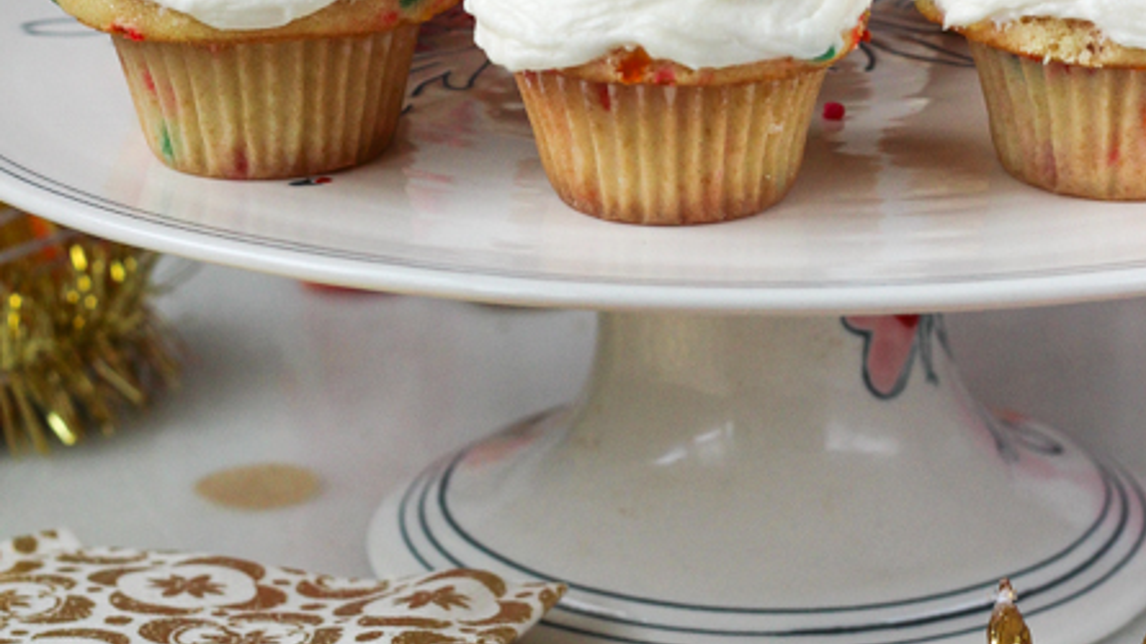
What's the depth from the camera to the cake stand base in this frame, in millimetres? Roughly 609 mm from the viewpoint.
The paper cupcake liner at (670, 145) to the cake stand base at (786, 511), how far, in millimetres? Best guess: 83 mm.
